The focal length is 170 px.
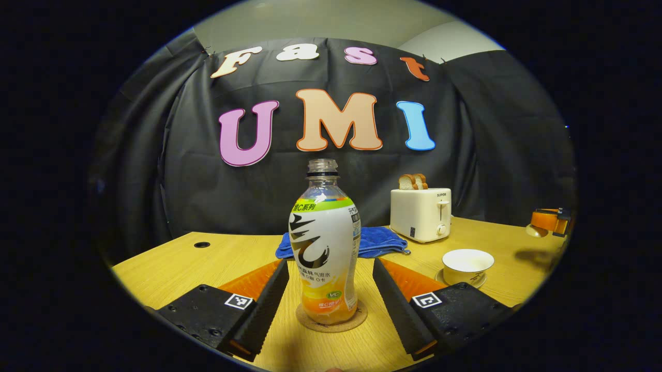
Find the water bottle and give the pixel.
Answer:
[324,248]

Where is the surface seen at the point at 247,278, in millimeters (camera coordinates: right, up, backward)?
(-62, -75, -95)

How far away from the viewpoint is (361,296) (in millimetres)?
203

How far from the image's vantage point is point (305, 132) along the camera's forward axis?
0.657 meters

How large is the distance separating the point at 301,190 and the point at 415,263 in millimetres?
516

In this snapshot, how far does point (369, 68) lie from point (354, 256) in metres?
1.098

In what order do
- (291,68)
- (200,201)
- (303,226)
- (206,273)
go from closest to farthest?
(303,226) → (206,273) → (200,201) → (291,68)

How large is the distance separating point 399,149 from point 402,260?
61.6 cm

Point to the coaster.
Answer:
(333, 328)

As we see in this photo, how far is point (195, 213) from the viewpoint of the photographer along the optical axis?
0.542 m

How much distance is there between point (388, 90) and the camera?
751mm

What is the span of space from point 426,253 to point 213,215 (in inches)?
31.43

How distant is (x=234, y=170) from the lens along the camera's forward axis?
0.619 m

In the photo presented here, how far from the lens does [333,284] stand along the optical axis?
0.129 m

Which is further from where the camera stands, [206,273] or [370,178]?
[370,178]

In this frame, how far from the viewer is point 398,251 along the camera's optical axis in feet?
1.204

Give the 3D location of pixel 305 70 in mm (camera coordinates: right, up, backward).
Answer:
(-141, 724, -668)

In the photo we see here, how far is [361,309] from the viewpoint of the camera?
166 mm

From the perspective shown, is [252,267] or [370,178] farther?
[370,178]
